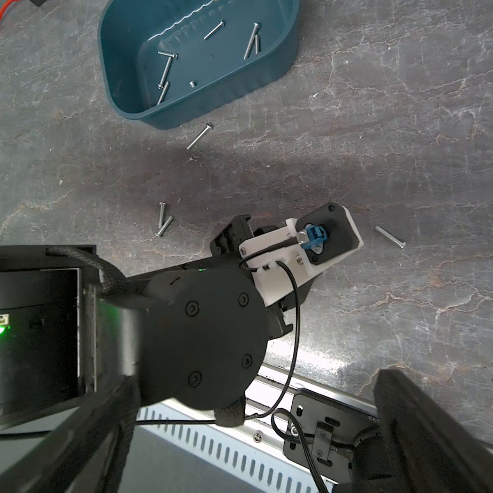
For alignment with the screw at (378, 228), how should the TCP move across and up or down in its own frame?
right: 13 cm, down: 4 cm
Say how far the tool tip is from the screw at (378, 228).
25 cm
